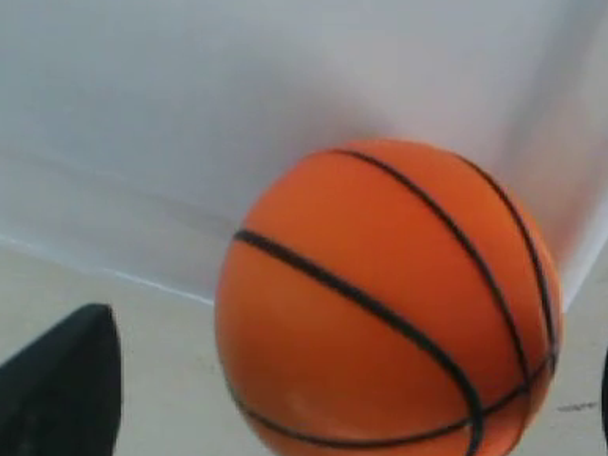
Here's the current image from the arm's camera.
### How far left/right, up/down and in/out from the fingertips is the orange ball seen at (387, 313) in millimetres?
3 millimeters right, 12 millimeters up, 6 millimeters back.

